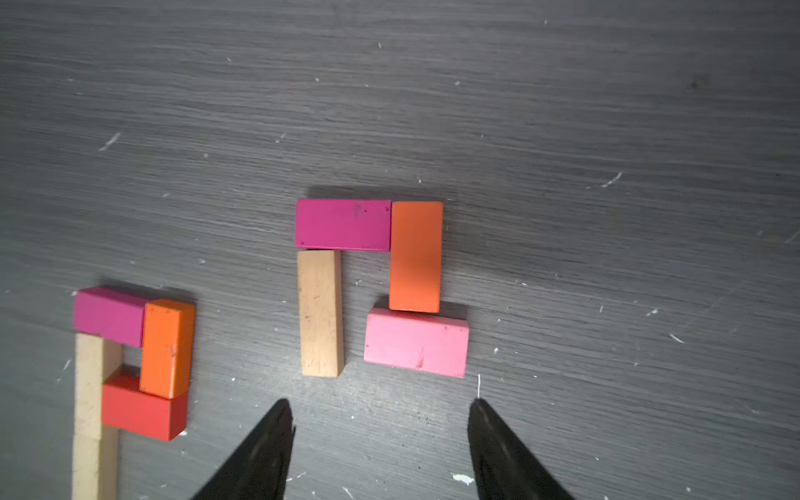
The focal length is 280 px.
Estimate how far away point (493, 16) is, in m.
0.161
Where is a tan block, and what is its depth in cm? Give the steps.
Location: (321, 313)
Edges: (299, 314), (342, 312)
Size in the image = √((342 − 299)² + (314 − 312)²) = 43 px
Actual size ≈ 2.7 cm
Distance = focal length × actual size / size in the image = 280 × 2.7 / 43 = 17.6 cm
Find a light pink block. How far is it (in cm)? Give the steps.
Location: (417, 344)
Edges: (366, 333), (467, 350)
Size in the image = √((467 − 366)² + (350 − 333)²) = 102 px
Actual size ≈ 6.0 cm
Distance = focal length × actual size / size in the image = 280 × 6.0 / 102 = 16.5 cm
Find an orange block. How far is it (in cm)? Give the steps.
Location: (415, 254)
Edges: (391, 256), (442, 257)
Size in the image = √((442 − 391)² + (257 − 256)²) = 51 px
Actual size ≈ 2.9 cm
Distance = focal length × actual size / size in the image = 280 × 2.9 / 51 = 15.9 cm
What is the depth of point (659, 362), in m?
0.156
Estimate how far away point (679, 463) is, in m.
0.156
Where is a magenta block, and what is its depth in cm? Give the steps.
Location: (343, 223)
Edges: (295, 224), (391, 226)
Size in the image = √((391 − 295)² + (226 − 224)²) = 96 px
Actual size ≈ 6.0 cm
Distance = focal length × actual size / size in the image = 280 × 6.0 / 96 = 17.5 cm
